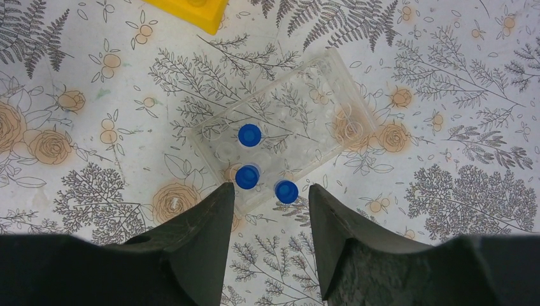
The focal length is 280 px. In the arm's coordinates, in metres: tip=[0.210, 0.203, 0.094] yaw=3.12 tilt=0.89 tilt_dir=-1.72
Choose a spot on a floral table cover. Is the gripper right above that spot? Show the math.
Floral table cover: pixel (117, 76)
Going straight down, the gripper lands at: (269, 188)
Offset right in the picture: about -0.112 m
Offset up in the picture: about 0.084 m
Picture right, in the arm's axes = (cos(yaw), sin(yaw)) = (cos(3.12), sin(3.12)) = (-1.000, 0.022)
Picture up, in the arm's axes = (-sin(yaw), cos(yaw)) = (-0.022, -1.000)
Move = offset right * picture right + offset up * picture up = -0.112 * (-1.000, 0.022) + 0.084 * (-0.022, -1.000) = (0.110, -0.086) m
New position = tip + move = (0.210, 0.203) + (0.110, -0.086) = (0.320, 0.117) m
Length of the move = sqrt(0.110^2 + (-0.086)^2) = 0.140 m
Lined up (within 0.02 m)? 0.140 >= 0.02, so no
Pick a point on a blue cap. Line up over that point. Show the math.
Blue cap: pixel (250, 135)
Going straight down, the gripper lands at: (269, 188)
Offset right in the picture: about -0.011 m
Offset up in the picture: about 0.030 m
Picture right, in the arm's axes = (cos(yaw), sin(yaw)) = (cos(3.12), sin(3.12)) = (-1.000, 0.022)
Picture up, in the arm's axes = (-sin(yaw), cos(yaw)) = (-0.022, -1.000)
Move = offset right * picture right + offset up * picture up = -0.011 * (-1.000, 0.022) + 0.030 * (-0.022, -1.000) = (0.010, -0.030) m
New position = tip + move = (0.210, 0.203) + (0.010, -0.030) = (0.220, 0.173) m
Length of the move = sqrt(0.010^2 + (-0.030)^2) = 0.032 m
Lined up already (within 0.02 m)? 0.032 >= 0.02, so no
